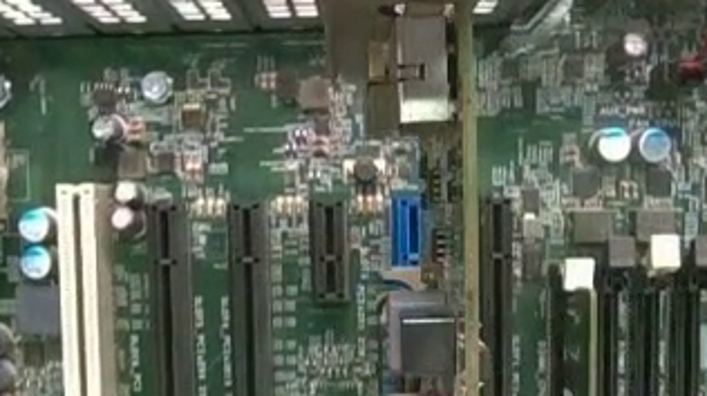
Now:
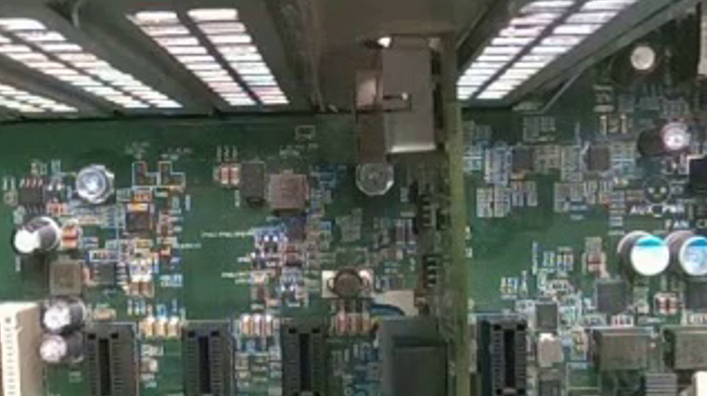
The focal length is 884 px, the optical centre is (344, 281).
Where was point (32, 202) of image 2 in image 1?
[104, 102]
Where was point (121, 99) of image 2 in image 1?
[184, 6]
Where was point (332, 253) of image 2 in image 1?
[352, 146]
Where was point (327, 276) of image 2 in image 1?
[348, 164]
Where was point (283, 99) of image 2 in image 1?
[314, 8]
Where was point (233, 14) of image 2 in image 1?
out of view
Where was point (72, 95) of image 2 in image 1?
out of view
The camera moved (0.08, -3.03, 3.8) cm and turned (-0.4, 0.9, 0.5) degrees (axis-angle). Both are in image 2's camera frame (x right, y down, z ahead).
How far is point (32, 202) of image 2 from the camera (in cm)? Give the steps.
Match in image 1: (104, 102)
Lens distortion: small
Corrected for the turn = (104, 102) rotated by (0.4, -0.9, -0.5) degrees = (87, 97)
Disparity in y = 97 - 202 = -105 px
Pixels from centre = 97 - 281 = -184 px
Depth = (focal length · move down - pixels from centre · move ahead) / disparity = (884 · (-3.03) - (-184) · 3.8) / (-105) = (-2678.52 - (-699.2)) / (-105) = -1979.32 / (-105) = 18.9 cm
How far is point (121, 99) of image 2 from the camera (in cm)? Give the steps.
Match in image 1: (184, 6)
Lens distortion: small
Corrected for the turn = (184, 6) rotated by (0.4, -0.9, -0.5) degrees = (167, 0)
Disparity in y = 0 - 99 = -99 px
Pixels from centre = 0 - 281 = -281 px
Depth = (focal length · move down - pixels from centre · move ahead) / disparity = (884 · (-3.03) - (-281) · 3.8) / (-99) = (-2678.52 - (-1067.8)) / (-99) = -1610.72 / (-99) = 16.3 cm
